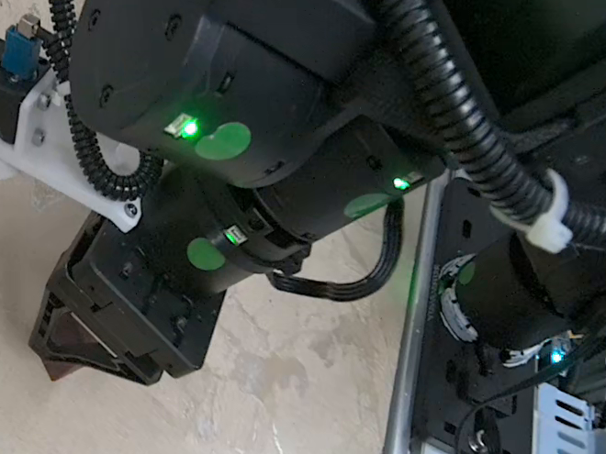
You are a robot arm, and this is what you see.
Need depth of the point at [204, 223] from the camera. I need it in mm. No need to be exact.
The point at [204, 223] lies at roughly 237mm from the camera.

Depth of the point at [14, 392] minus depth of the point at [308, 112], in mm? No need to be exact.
The distance from the camera to the point at [14, 392] exceeds that to the point at [308, 112] by 125mm.

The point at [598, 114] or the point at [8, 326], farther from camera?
Of the point at [598, 114] and the point at [8, 326], the more distant from the viewpoint is the point at [8, 326].

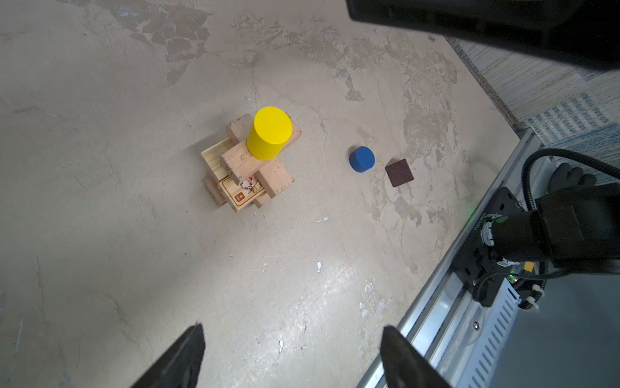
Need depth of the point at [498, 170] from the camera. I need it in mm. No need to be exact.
The point at [498, 170] lies at roughly 456mm from the camera.

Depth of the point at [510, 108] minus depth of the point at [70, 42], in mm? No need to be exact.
The distance from the camera to the point at [510, 108] exceeds that to the point at [70, 42] by 328mm.

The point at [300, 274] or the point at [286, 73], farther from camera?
Of the point at [300, 274] and the point at [286, 73], the more distant from the viewpoint is the point at [286, 73].

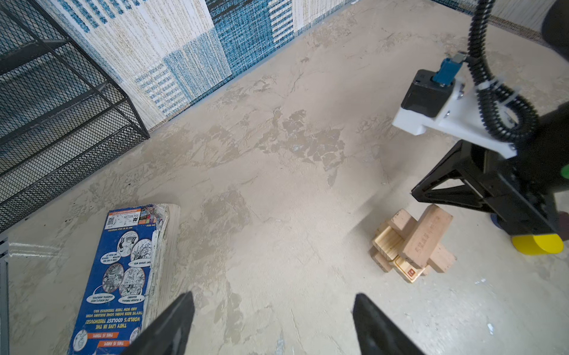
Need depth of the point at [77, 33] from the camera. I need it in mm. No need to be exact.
The point at [77, 33] lies at roughly 317mm from the camera.

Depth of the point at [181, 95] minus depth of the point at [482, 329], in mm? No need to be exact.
The distance from the camera to the point at [181, 95] exceeds that to the point at [482, 329] by 232mm.

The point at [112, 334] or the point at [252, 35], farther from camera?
Of the point at [112, 334] and the point at [252, 35], the more distant from the viewpoint is the point at [252, 35].

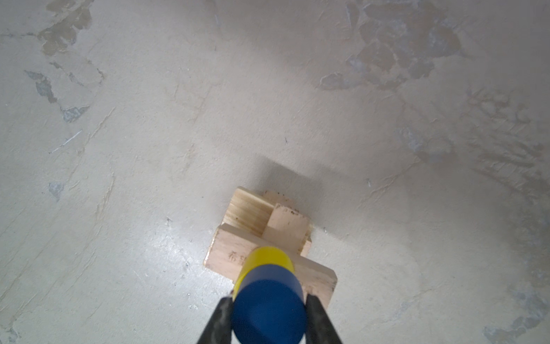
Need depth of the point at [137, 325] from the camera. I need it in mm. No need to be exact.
The point at [137, 325] lies at roughly 216mm from the camera.

